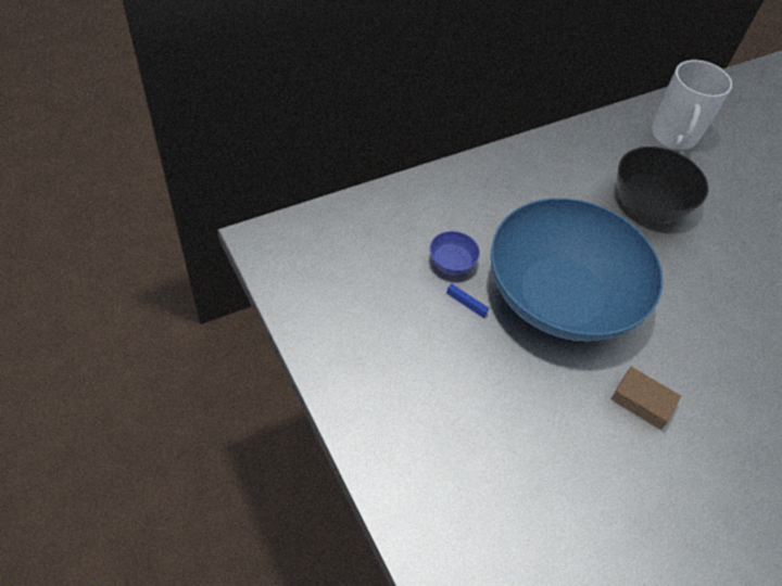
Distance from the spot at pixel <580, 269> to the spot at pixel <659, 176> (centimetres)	27 centimeters
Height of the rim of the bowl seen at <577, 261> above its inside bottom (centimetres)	7 centimeters
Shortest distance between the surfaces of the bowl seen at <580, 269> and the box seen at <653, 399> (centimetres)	4 centimeters
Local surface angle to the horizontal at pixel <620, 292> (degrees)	36 deg
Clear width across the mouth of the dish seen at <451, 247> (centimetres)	7 centimeters
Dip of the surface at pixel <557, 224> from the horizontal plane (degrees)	49 deg
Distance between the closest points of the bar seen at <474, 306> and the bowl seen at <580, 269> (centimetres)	3 centimeters
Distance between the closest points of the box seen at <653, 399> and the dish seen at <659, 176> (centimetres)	28 centimeters
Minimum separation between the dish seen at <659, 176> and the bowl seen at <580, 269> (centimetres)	8 centimeters
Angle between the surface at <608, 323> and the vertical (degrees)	53 deg
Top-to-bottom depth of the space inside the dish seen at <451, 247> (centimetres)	2 centimeters
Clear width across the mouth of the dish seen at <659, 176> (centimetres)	14 centimeters
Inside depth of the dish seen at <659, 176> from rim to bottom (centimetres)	5 centimeters
